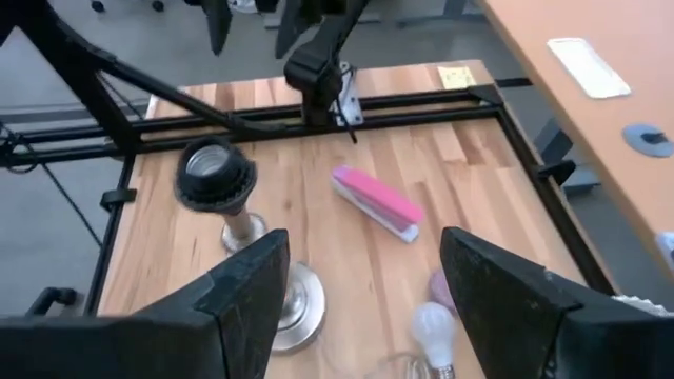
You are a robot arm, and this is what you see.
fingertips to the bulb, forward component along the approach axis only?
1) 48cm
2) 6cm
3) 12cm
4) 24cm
4
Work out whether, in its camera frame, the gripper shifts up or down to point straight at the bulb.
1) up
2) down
2
